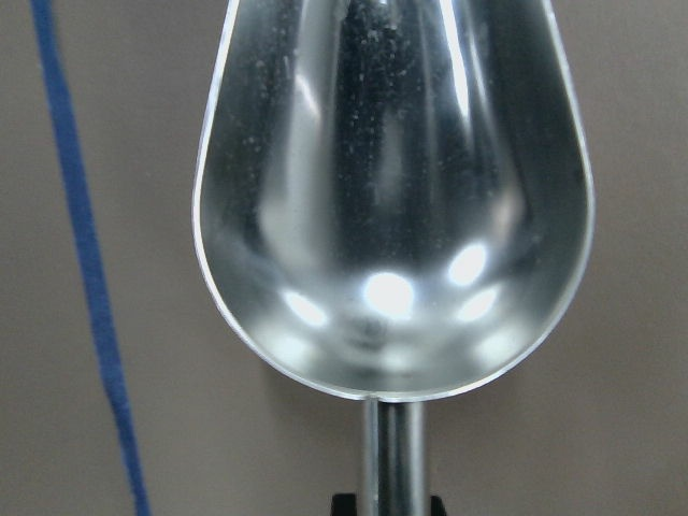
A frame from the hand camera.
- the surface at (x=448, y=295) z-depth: 0.17 m
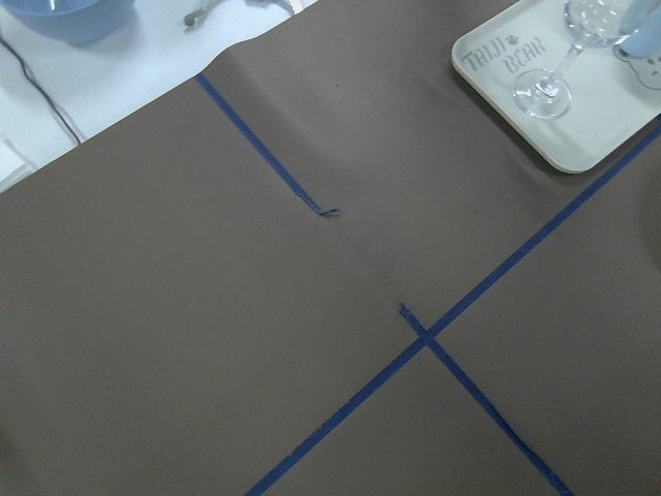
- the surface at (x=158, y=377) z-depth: 0.45 m
